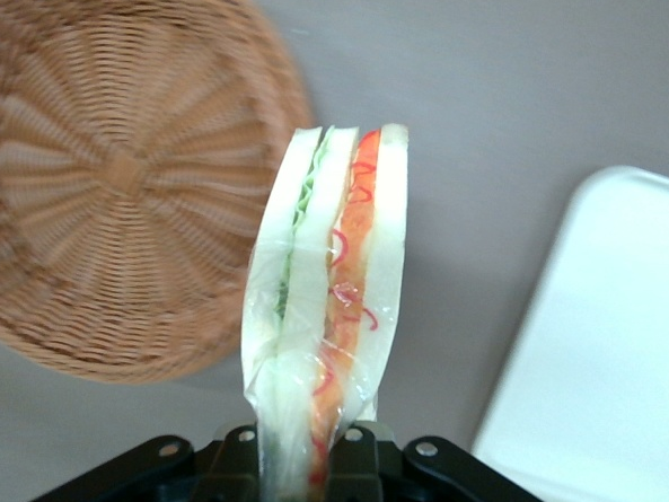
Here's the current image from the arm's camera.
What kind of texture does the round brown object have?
A woven, wicker-like texture

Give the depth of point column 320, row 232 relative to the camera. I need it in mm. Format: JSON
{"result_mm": 141}

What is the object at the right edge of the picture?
It is a flat, white object with a rounded corner, possibly a tray or board.

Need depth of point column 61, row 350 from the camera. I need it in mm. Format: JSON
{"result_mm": 322}

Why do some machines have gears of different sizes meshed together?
Meshing gears of different sizes lets a machine trade speed for turning force, or the other way around.

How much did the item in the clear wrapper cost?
I can't tell its price from the photo.

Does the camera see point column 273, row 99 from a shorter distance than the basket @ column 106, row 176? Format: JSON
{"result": true}

